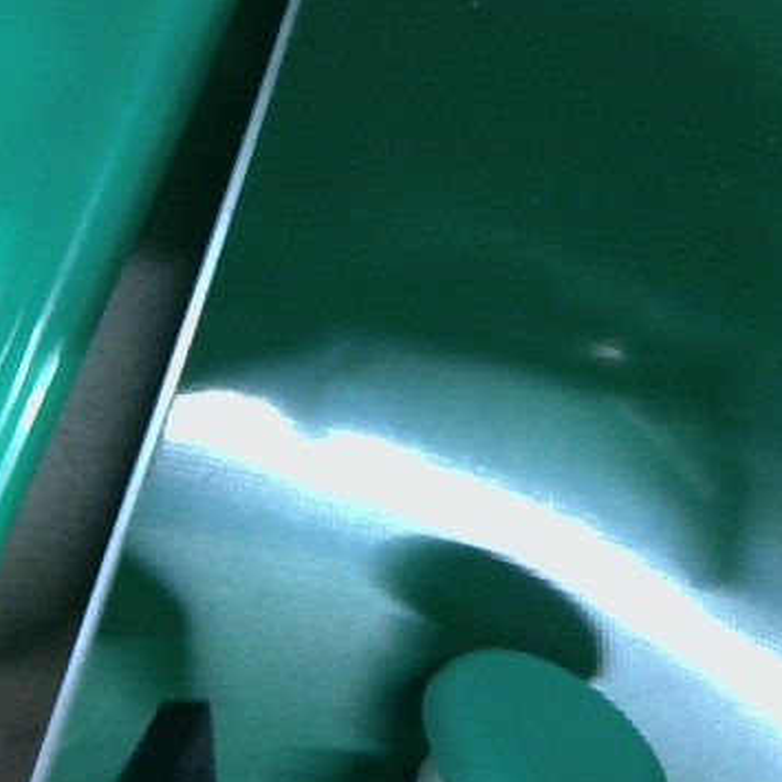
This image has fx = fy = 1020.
### Work out how far left or right the green button at (534, 752) is from the claw.
Right: 0.1cm

### Distance of the green button at (534, 752) from the lens?
14.4cm

